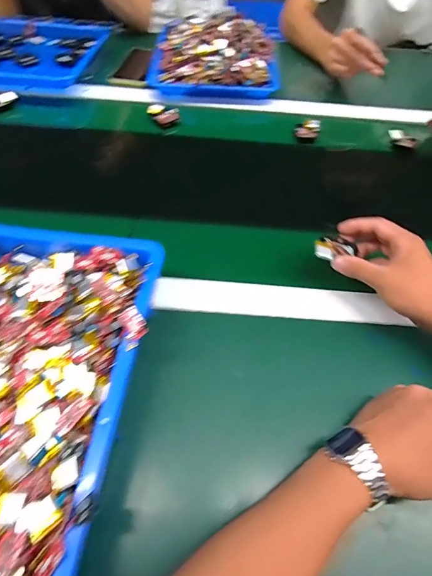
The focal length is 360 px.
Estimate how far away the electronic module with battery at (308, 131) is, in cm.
64.7
